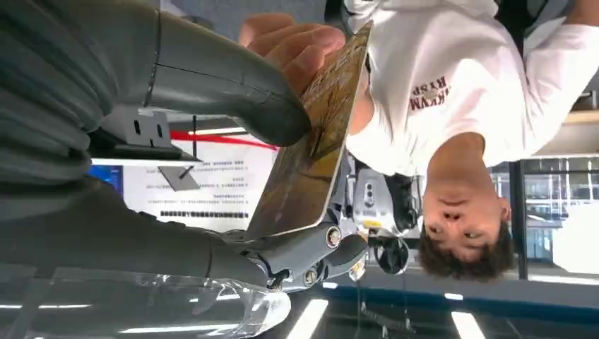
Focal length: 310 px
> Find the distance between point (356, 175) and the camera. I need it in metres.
1.848
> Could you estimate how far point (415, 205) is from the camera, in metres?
1.725
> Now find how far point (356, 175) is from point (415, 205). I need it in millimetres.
376
